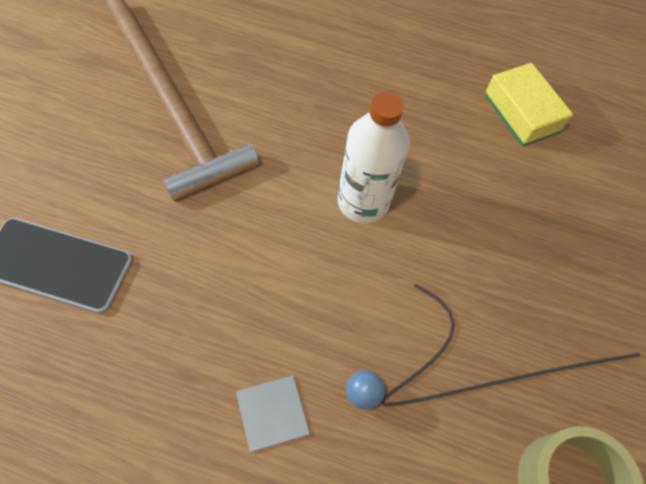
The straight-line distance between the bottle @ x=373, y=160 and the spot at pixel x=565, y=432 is 306 millimetres.
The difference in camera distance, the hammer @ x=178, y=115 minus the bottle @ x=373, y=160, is 129 millimetres.
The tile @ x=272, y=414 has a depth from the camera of 534 millimetres.
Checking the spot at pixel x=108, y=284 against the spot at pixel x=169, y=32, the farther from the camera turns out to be the spot at pixel x=169, y=32.
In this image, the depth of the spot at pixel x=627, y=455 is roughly 495 millimetres.
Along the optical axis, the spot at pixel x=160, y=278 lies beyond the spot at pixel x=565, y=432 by 94 millimetres.
